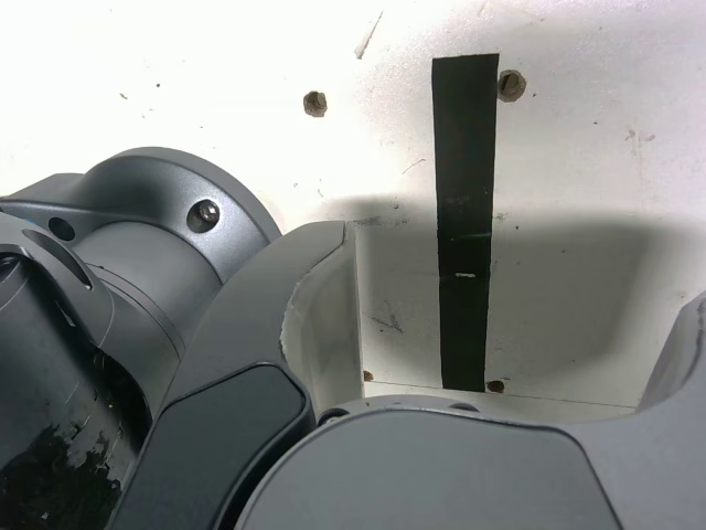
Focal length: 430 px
To grasp the strip, the gripper must open about 2.0 centimetres.
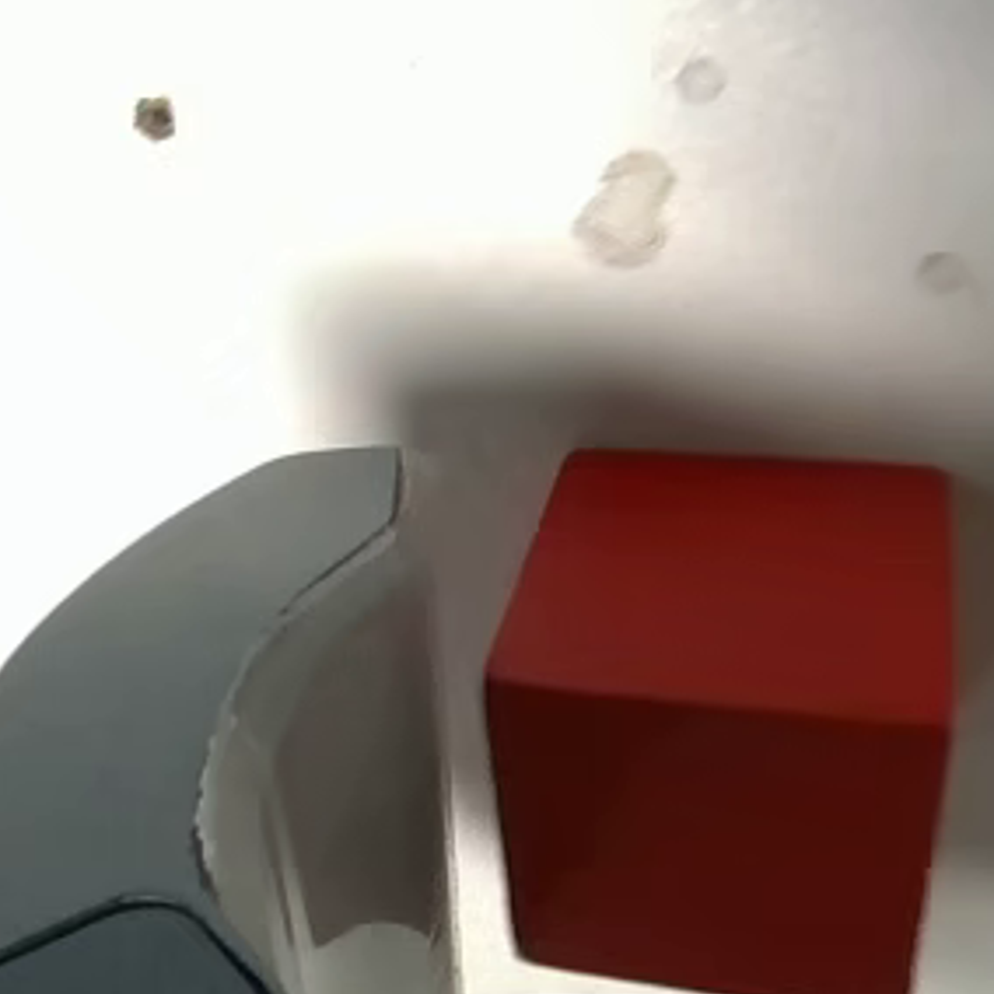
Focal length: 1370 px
To grasp the red cube, the gripper must open about 3.8 centimetres.
